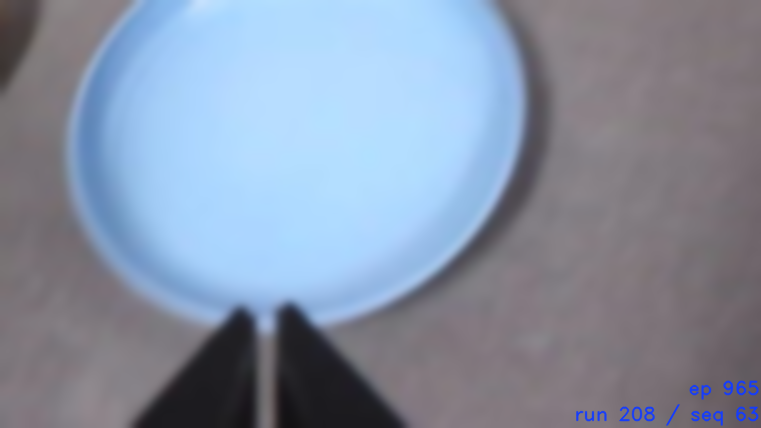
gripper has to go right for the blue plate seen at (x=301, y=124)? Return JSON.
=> {"answer": true}
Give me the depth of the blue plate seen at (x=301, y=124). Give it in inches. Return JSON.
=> {"answer_in": 16.4}
